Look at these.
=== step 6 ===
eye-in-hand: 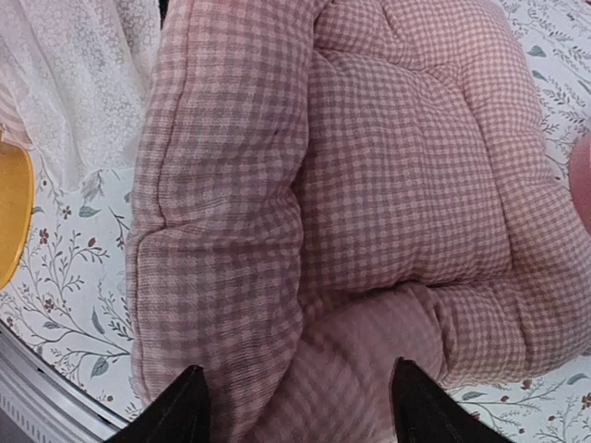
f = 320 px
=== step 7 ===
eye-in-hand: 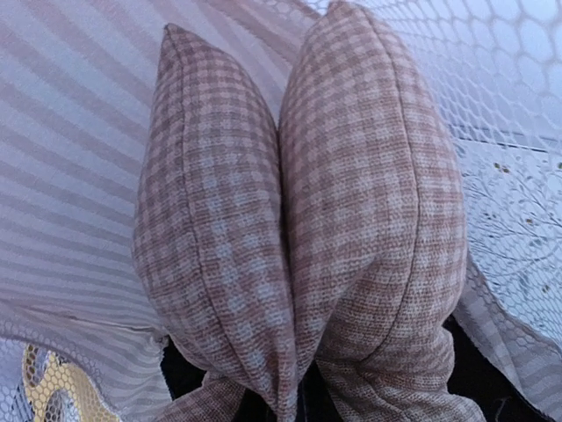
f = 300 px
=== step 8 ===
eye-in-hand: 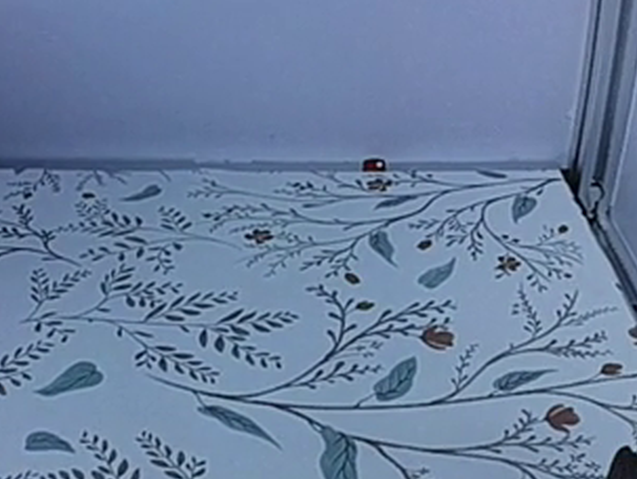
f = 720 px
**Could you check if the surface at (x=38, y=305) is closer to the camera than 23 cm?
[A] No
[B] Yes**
A

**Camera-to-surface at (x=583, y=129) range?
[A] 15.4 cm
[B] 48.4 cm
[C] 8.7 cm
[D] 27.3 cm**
B

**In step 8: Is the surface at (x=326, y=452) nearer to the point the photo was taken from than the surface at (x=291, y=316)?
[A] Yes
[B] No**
A

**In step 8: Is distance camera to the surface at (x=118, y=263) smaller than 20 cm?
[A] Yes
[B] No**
B

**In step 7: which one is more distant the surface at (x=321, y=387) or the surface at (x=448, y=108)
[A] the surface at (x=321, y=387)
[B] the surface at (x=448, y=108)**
B

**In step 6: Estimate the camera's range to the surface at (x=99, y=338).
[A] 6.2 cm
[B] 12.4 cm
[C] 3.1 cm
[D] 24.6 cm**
D

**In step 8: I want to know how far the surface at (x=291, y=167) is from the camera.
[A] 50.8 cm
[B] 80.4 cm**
A

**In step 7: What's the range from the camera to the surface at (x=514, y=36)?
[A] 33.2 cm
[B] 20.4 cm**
B

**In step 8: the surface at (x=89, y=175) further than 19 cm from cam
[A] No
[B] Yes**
B

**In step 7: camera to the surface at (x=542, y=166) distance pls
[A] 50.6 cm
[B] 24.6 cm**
B

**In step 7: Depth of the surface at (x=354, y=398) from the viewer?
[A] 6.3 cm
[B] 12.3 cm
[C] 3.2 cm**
A

